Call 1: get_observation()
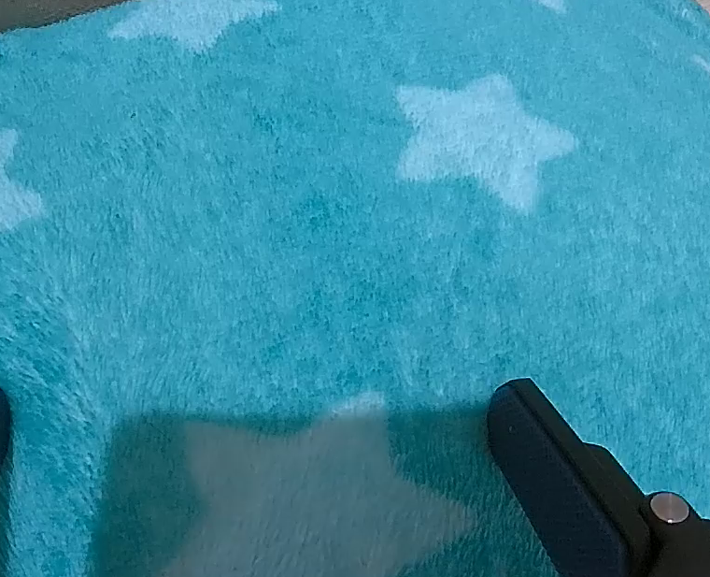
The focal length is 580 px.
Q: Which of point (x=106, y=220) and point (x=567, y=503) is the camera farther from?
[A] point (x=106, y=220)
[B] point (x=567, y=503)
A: [A] point (x=106, y=220)
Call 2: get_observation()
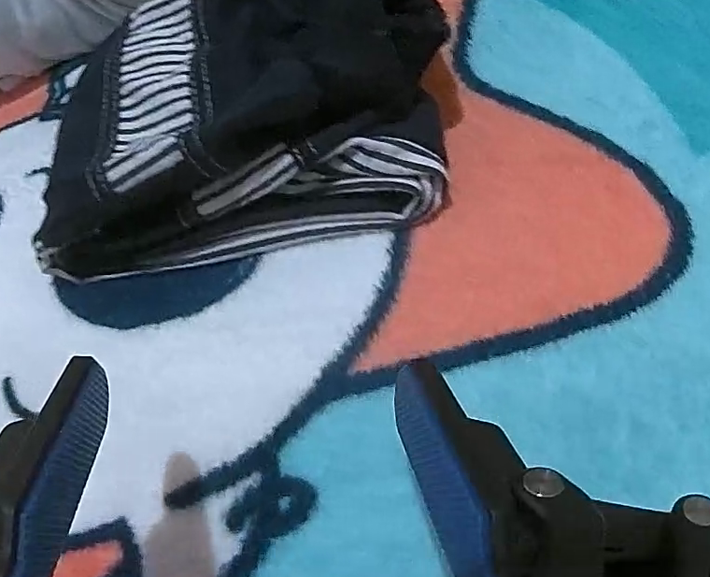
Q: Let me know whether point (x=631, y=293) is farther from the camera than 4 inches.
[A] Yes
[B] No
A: [A] Yes
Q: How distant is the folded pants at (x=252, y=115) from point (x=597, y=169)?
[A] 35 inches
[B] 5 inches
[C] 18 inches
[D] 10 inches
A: [B] 5 inches
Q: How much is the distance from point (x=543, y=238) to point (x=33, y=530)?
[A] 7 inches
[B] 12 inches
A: [A] 7 inches
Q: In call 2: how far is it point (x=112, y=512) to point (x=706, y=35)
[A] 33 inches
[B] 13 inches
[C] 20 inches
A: [B] 13 inches
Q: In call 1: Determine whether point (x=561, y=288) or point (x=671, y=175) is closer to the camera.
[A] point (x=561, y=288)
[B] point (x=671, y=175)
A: [A] point (x=561, y=288)
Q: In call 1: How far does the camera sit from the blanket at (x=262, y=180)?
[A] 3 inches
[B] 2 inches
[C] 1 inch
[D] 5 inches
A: [D] 5 inches
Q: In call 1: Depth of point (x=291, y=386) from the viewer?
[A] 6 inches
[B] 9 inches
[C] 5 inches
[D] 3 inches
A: [C] 5 inches
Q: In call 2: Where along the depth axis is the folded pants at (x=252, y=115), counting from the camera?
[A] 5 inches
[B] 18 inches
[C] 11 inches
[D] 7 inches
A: [D] 7 inches
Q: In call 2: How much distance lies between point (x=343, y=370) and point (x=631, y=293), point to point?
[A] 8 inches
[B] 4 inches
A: [B] 4 inches
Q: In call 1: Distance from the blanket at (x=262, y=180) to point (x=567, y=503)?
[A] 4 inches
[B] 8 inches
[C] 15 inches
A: [A] 4 inches
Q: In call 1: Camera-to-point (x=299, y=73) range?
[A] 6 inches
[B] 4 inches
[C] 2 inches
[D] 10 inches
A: [A] 6 inches
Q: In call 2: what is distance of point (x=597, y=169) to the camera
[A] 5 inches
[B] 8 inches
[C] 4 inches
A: [B] 8 inches
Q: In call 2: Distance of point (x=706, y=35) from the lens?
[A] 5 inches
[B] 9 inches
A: [B] 9 inches
